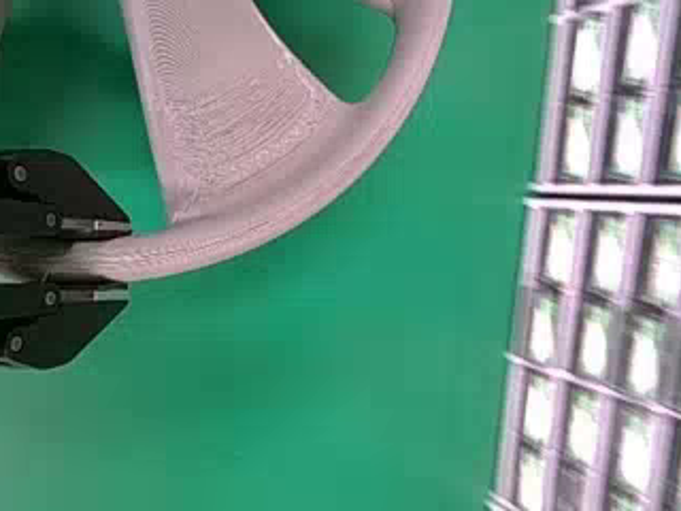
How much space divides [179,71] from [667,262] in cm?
39.2

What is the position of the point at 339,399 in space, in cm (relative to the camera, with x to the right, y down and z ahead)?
(-0.1, 12.1, 38.5)

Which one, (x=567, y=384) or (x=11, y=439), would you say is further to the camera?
(x=567, y=384)

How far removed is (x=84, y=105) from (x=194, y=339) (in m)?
0.165

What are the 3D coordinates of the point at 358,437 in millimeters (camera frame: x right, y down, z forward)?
(15, 159, 400)

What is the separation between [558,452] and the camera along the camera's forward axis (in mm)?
448

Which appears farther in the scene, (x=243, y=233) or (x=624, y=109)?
(x=624, y=109)

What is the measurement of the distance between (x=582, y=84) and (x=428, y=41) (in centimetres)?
32.3

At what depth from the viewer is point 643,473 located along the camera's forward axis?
0.392 meters

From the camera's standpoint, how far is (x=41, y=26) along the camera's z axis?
0.251m

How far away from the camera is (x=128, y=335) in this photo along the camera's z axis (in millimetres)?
292

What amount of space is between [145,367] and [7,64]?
0.199 meters

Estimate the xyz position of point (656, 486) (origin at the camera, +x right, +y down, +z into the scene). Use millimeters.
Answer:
(257, 189, 386)

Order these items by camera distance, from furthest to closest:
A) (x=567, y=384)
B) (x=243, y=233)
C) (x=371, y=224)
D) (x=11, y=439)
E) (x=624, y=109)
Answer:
1. (x=567, y=384)
2. (x=624, y=109)
3. (x=371, y=224)
4. (x=11, y=439)
5. (x=243, y=233)

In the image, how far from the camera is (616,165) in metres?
0.412

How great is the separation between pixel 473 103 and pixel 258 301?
259mm

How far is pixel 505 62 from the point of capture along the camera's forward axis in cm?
43.1

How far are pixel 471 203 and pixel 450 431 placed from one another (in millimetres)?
224

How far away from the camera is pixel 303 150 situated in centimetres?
17.4

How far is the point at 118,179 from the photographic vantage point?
28.0 cm

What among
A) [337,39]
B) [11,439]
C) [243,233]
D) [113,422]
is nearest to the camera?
[243,233]

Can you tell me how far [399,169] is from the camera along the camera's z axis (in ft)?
1.261

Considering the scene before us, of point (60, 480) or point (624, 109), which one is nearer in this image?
point (60, 480)
